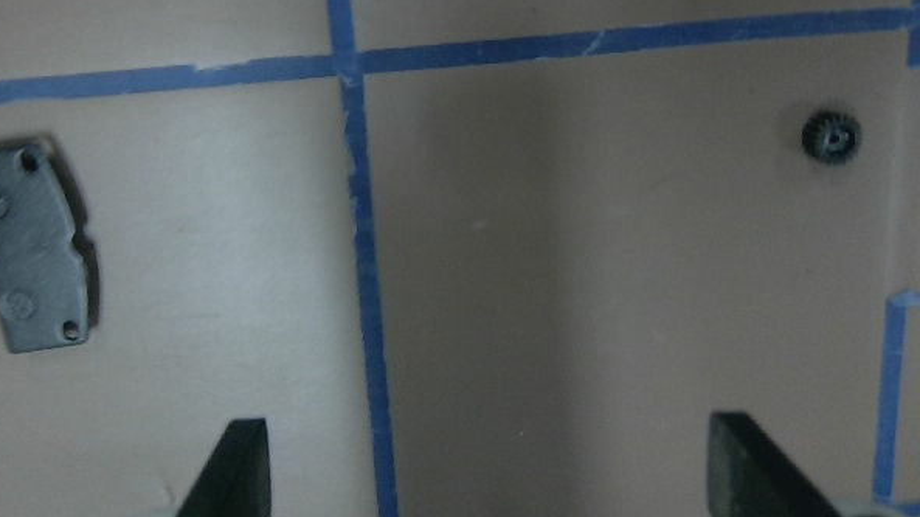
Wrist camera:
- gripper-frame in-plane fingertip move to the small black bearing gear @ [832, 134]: 160 mm right, 58 mm up
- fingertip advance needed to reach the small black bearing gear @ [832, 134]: 151 mm
